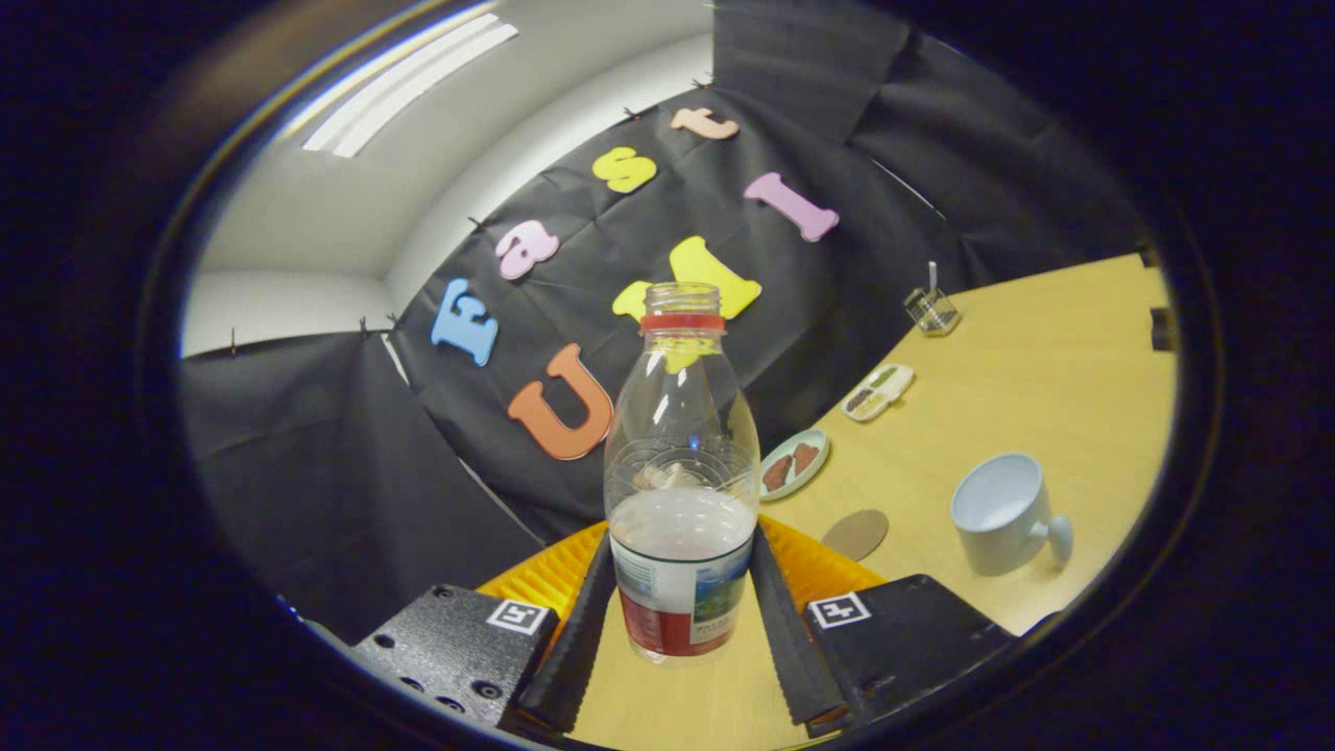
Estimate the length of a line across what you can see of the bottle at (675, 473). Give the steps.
True size ≈ 5.1 cm
Opposite edges: (605, 473), (758, 473)
Size in the image = 758 - 605 = 153 px
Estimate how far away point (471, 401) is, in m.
1.00
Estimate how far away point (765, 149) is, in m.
0.86
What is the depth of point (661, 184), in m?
0.94
